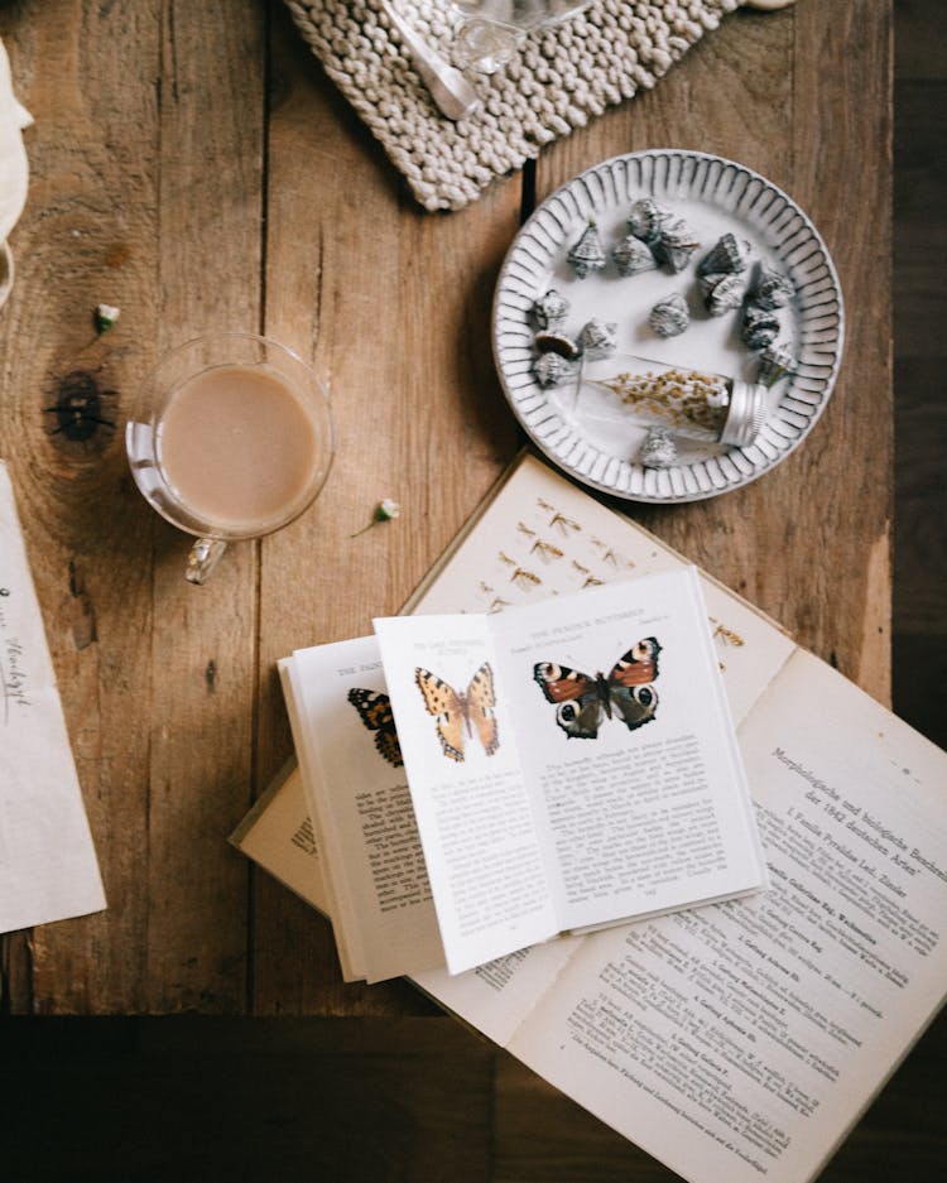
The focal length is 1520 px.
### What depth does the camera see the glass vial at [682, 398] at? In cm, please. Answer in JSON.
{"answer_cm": 69.4}

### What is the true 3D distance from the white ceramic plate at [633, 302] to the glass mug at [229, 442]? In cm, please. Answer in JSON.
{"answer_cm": 19.4}

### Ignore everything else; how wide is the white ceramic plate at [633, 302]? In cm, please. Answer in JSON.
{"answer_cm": 16.0}

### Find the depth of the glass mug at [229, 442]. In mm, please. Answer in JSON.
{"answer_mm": 672}

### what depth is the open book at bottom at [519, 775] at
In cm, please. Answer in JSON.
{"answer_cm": 68.8}

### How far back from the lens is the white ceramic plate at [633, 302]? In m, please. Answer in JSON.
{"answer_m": 0.696}

